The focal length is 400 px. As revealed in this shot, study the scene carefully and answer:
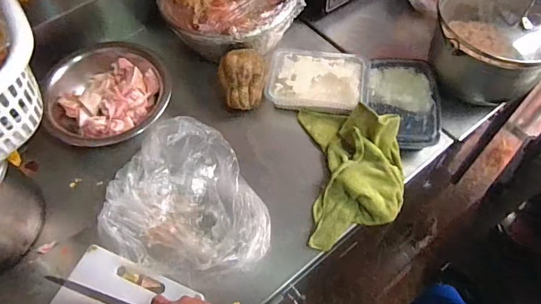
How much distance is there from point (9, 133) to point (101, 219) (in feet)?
0.70

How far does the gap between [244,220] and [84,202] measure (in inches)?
12.09

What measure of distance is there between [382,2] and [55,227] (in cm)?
86.5

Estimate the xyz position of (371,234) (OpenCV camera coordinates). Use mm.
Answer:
(377, 309, 1480)

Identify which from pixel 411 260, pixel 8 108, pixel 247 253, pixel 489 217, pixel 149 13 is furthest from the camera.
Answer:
pixel 411 260

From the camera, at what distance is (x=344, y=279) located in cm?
143.3

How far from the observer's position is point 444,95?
81.7 centimetres

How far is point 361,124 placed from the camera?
0.74m

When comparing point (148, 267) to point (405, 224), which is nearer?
point (148, 267)

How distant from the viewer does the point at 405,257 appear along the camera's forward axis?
1.55m

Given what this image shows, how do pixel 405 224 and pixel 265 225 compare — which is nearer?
pixel 265 225

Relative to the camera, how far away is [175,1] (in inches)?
31.88

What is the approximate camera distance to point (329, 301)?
1.41 metres

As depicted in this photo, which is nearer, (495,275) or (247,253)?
(247,253)

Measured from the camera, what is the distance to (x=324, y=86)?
2.594ft

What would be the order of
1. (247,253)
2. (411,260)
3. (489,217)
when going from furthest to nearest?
1. (411,260)
2. (489,217)
3. (247,253)

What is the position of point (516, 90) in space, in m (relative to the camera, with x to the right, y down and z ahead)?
(0.463, -0.115, 0.747)

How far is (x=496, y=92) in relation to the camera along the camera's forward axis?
0.76 meters

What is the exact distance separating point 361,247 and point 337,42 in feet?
2.74

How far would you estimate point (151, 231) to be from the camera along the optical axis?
67.8 centimetres

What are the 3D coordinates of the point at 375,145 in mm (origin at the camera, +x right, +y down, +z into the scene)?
(187, -11, 707)

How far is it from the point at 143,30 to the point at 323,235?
64.2 cm

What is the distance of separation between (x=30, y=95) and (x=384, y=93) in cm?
60.4
